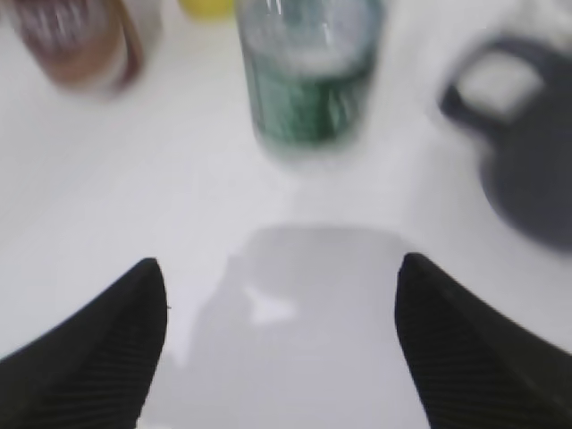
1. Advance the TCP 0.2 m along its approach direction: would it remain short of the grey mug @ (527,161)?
No
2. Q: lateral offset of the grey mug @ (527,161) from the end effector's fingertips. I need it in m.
0.100 m right
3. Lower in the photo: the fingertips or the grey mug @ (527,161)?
The fingertips
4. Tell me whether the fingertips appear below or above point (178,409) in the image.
Above
